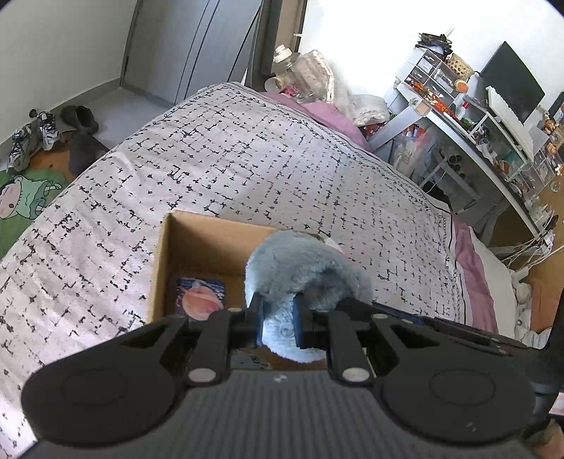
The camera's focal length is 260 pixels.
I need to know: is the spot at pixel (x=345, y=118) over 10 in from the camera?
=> Yes
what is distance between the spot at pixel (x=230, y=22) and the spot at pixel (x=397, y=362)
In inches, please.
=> About 52.8 in
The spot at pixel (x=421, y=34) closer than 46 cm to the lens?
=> No
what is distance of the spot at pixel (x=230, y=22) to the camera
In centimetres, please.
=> About 90.0 cm
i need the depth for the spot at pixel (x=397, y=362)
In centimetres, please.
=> About 6.3 cm
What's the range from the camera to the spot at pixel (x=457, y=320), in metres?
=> About 0.432 m
